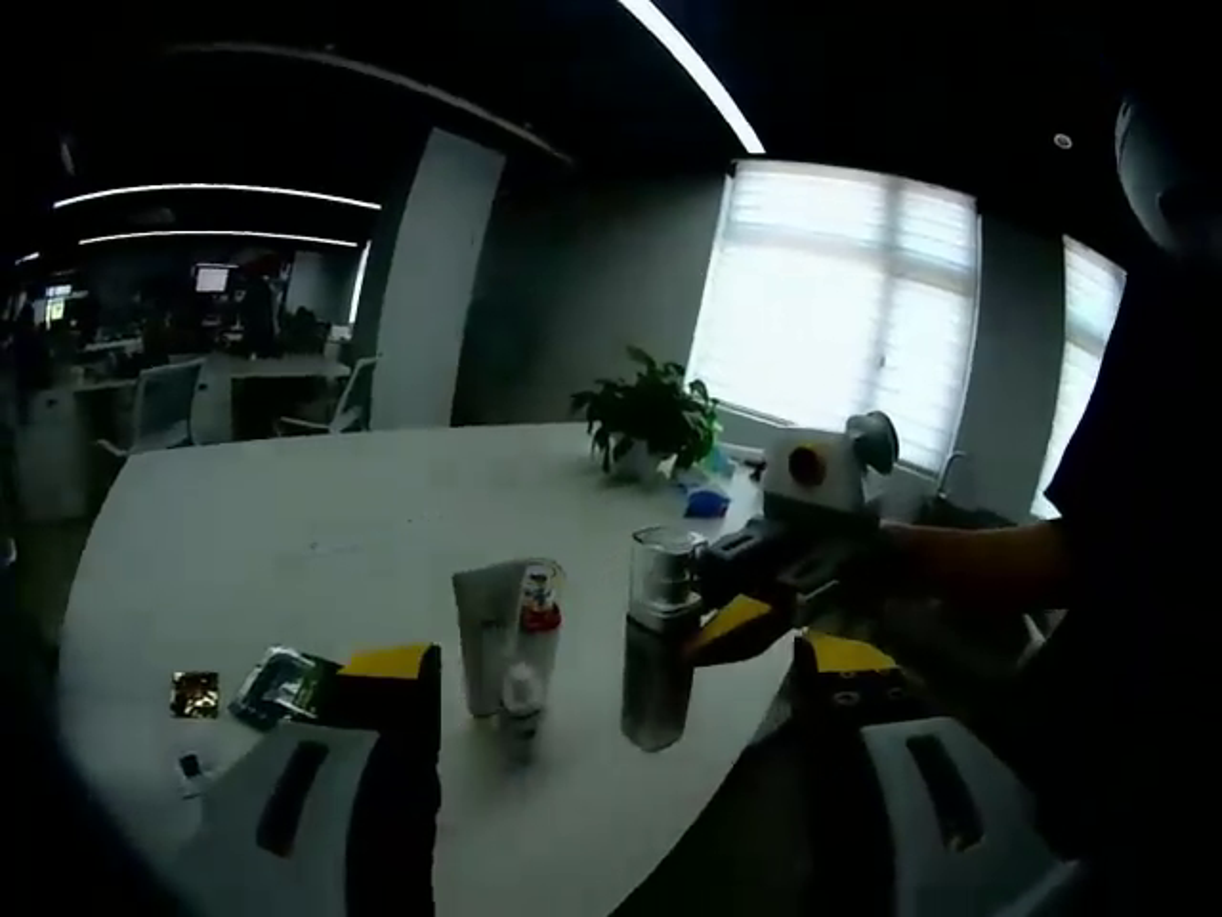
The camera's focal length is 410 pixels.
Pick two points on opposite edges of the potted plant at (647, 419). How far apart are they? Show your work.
Physical size ≈ 32.6 cm
Opposite edges: (613, 380), (688, 466)
Size in the image = √((688 − 613)² + (466 − 380)²) = 114 px
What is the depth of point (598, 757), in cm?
29.7
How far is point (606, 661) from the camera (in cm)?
43.2
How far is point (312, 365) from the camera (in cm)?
201.4
